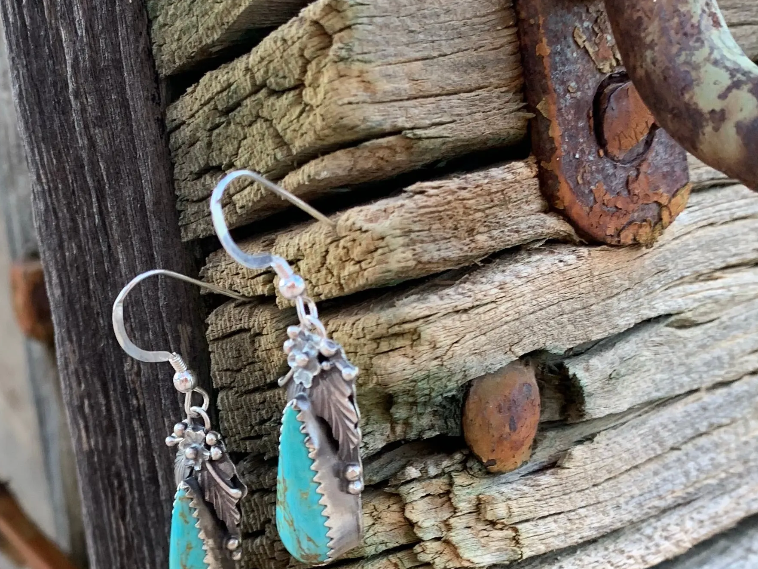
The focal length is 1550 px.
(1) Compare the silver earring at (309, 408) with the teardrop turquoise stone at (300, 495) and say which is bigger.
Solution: silver earring
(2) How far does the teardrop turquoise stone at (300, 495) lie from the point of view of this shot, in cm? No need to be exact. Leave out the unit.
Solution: 16
